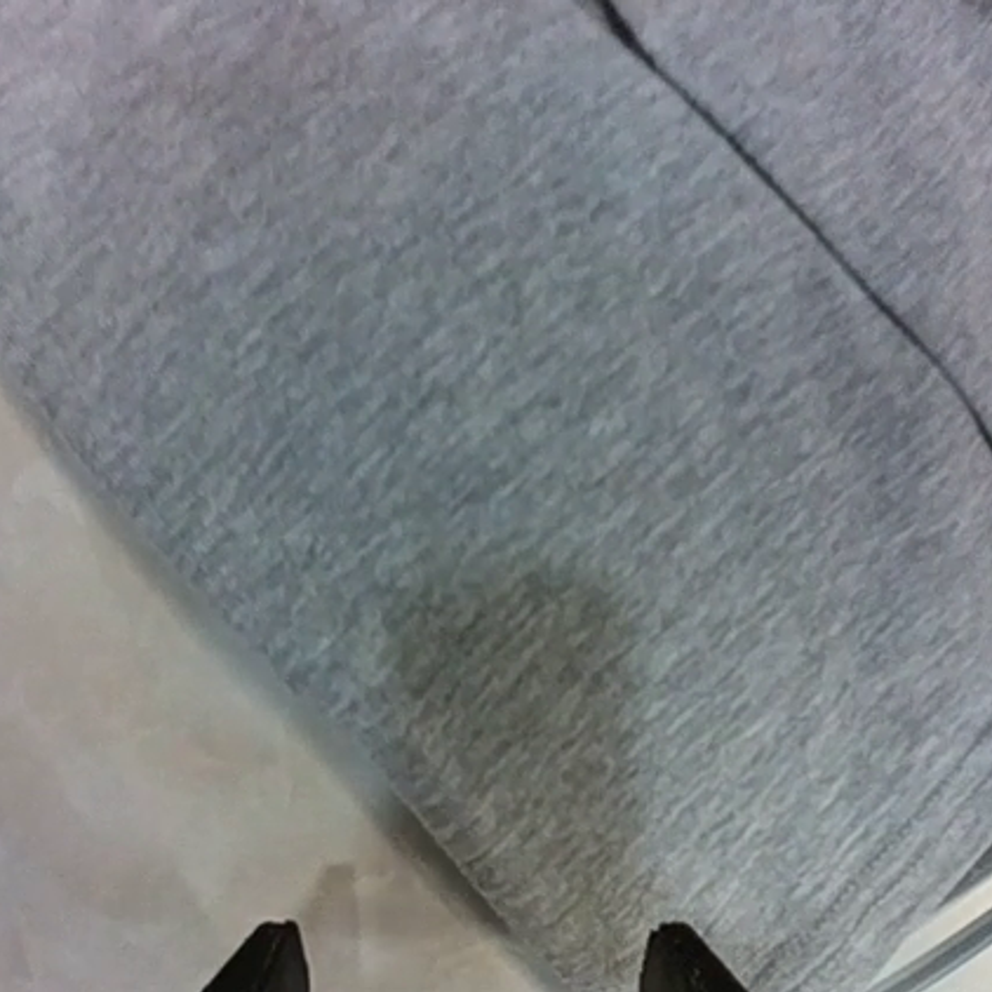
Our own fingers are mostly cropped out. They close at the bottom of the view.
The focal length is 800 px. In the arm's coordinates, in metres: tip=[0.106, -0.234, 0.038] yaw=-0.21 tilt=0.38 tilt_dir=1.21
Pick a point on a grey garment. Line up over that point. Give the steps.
Grey garment: pixel (421, 327)
Where the gripper would land: (463, 866)
Gap right in the picture ≈ -0.006 m
Gap up in the picture ≈ 0.087 m
Picture right, in the arm's axes = (cos(yaw), sin(yaw)) = (cos(-0.21), sin(-0.21)) = (0.978, -0.208)
Picture up, in the arm's axes = (-sin(yaw), cos(yaw)) = (0.208, 0.978)
Move = gap right * picture right + gap up * picture up = -0.006 * (0.978, -0.208) + 0.087 * (0.208, 0.978) = (0.012, 0.086) m
Goal = tip + move = (0.106, -0.234) + (0.012, 0.086) = (0.118, -0.148) m
Distance to move = sqrt(0.012^2 + 0.086^2) = 0.087 m
Lined up before moving (within 0.02 m)? 0.087 >= 0.02, so no
